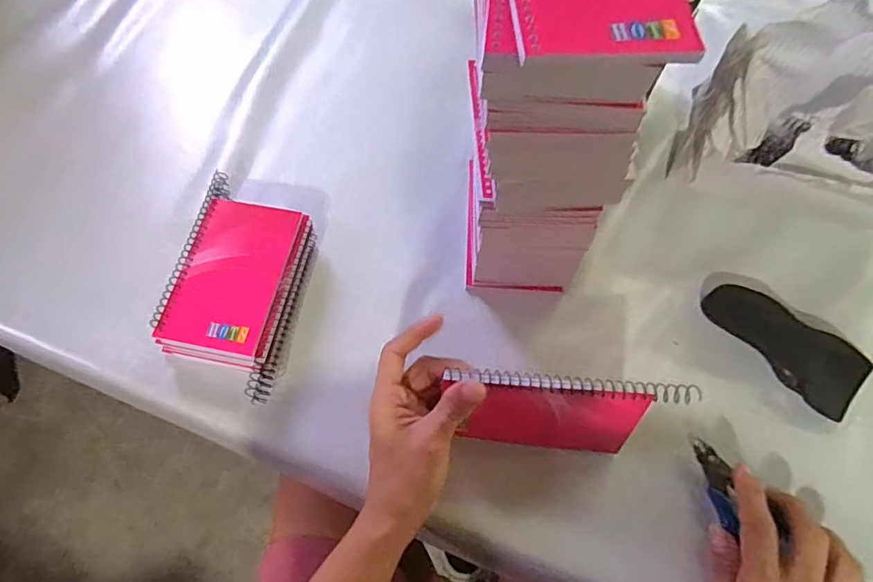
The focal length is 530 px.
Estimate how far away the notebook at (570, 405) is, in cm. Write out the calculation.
Edge pixels: (440, 380), (701, 400)
Actual span ≈ 17.3 cm
Apparent span = √((701 - 440)² + (400 - 380)²) = 262 px
Depth = focal length · actual span / apparent span = 530 · 17.3 / 262 = 35.0 cm
